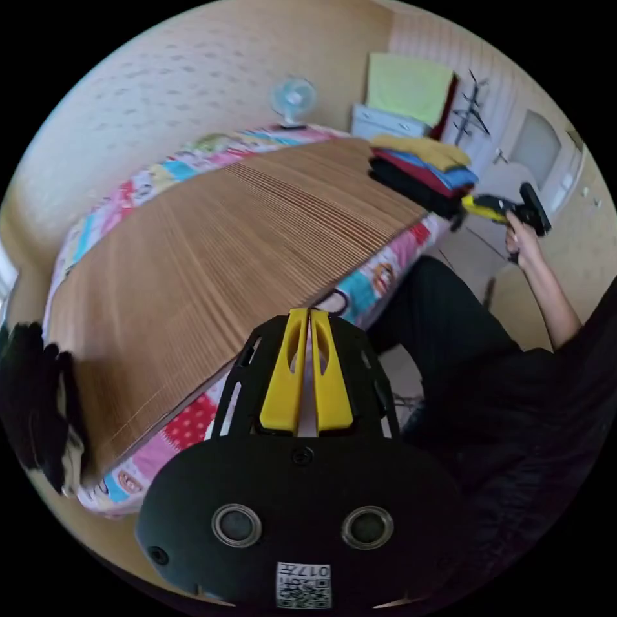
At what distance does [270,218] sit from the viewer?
0.39 meters

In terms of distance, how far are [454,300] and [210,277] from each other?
0.49 metres

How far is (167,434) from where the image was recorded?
0.589 feet

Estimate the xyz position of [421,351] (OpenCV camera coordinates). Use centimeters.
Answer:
(25.2, 9.5, 35.0)

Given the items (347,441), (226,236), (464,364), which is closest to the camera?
(347,441)

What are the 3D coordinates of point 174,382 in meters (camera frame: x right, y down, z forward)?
(-0.202, 0.109, 0.216)

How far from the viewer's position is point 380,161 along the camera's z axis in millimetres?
500

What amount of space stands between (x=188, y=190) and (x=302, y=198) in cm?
44.6

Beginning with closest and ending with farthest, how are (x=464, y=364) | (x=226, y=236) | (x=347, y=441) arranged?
1. (x=347, y=441)
2. (x=464, y=364)
3. (x=226, y=236)

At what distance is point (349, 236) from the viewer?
362mm

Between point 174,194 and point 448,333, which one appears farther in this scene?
point 174,194

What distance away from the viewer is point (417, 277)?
14.57 inches

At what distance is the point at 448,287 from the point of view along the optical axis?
1.054ft

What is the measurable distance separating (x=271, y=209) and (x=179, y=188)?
0.47 metres

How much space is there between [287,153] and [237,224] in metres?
0.59

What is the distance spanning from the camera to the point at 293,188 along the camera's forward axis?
0.46 metres

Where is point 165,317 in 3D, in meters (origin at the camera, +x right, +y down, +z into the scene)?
(-0.255, 0.014, 0.266)

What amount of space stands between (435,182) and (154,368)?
82.2 centimetres

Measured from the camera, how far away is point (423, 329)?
1.133 ft

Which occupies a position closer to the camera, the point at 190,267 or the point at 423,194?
the point at 190,267

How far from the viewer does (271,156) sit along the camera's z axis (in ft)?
2.11

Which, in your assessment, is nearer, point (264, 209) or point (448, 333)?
point (448, 333)

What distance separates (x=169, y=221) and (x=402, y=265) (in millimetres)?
620
